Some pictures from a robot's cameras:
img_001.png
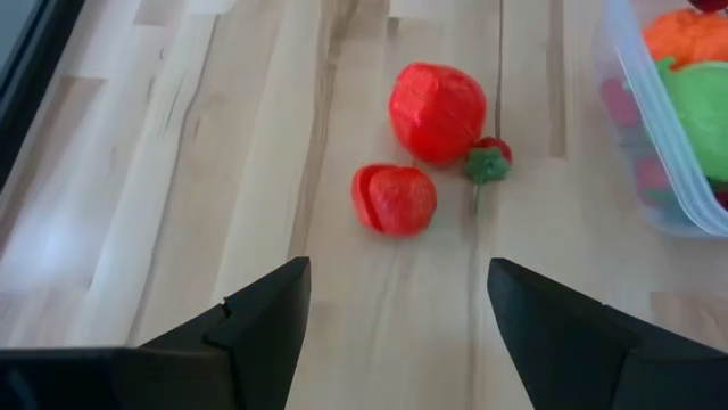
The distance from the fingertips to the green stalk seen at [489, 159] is 0.147 metres.
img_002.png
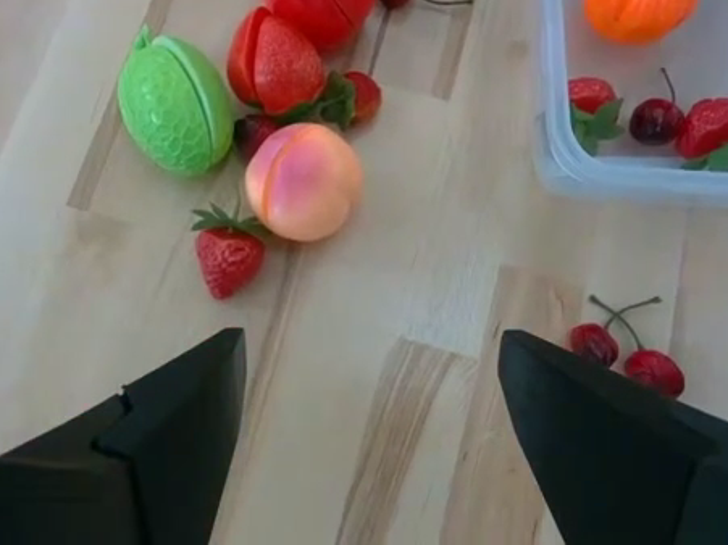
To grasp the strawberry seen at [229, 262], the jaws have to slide left.
